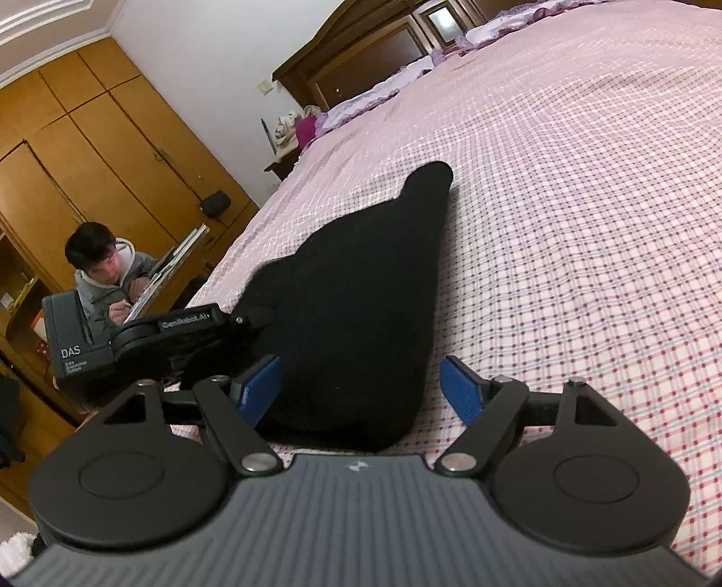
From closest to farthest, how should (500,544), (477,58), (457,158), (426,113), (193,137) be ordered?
1. (500,544)
2. (457,158)
3. (426,113)
4. (477,58)
5. (193,137)

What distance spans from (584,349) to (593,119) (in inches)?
9.52

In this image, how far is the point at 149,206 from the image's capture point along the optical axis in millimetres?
1870

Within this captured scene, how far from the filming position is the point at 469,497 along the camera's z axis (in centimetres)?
4.7

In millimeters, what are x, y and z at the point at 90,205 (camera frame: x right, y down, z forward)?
(-1697, -504, 1525)

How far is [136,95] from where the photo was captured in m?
1.87

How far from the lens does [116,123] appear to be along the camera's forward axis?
1721 millimetres

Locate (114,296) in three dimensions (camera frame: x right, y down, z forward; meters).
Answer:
(-0.972, 0.037, 1.048)

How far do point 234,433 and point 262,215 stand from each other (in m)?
1.04

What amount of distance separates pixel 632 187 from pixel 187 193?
8.278ft

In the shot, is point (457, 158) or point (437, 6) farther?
point (437, 6)

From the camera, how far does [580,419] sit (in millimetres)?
75

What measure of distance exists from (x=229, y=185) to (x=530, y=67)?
242.2 centimetres

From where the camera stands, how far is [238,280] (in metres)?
0.59

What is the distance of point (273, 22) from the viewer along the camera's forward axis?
1.58 meters

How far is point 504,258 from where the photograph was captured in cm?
20.2

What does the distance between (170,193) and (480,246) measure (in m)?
2.39

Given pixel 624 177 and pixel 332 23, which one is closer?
pixel 624 177

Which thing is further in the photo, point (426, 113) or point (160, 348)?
point (426, 113)

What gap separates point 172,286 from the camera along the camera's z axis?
892 mm

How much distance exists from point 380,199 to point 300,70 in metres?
1.89

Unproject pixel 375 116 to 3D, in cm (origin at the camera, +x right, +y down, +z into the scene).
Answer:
(4.0, -57.8, 103.9)

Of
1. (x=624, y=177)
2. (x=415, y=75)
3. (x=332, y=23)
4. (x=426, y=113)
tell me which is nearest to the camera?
(x=624, y=177)
